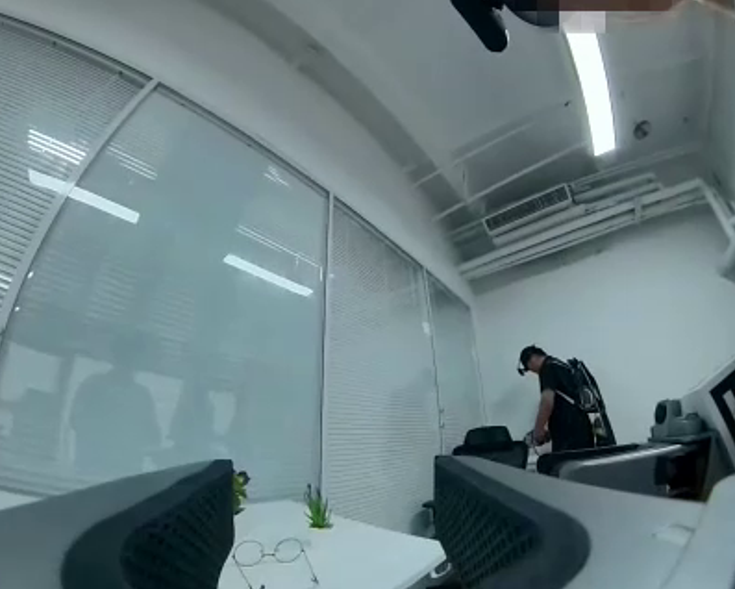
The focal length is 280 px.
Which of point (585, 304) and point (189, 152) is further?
point (585, 304)

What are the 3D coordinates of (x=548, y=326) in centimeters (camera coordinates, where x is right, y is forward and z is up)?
(190.6, 267.8, -30.6)

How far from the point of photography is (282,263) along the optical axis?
1157 millimetres

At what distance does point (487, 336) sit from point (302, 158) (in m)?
2.598

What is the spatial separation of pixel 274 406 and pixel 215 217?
0.742m

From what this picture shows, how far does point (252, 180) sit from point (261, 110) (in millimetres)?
569

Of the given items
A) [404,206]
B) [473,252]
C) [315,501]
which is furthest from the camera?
[473,252]

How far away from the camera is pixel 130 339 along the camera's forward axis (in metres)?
0.611

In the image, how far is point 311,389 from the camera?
1063mm

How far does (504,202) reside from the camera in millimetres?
3093

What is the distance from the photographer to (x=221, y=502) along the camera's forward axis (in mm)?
65

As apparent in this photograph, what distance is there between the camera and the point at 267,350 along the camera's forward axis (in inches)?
37.98

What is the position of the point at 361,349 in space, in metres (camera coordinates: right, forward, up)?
(-0.026, 1.386, -0.275)

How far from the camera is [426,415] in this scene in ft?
5.526

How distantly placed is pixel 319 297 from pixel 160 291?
68.5cm

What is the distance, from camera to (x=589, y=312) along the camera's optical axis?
2.490 metres

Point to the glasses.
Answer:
(282, 552)
